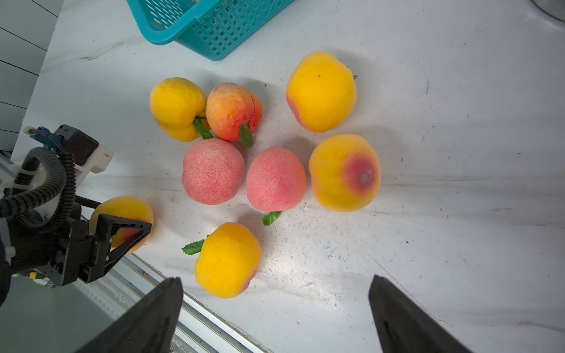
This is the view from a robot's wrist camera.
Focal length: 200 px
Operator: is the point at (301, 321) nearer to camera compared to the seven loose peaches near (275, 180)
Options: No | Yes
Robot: No
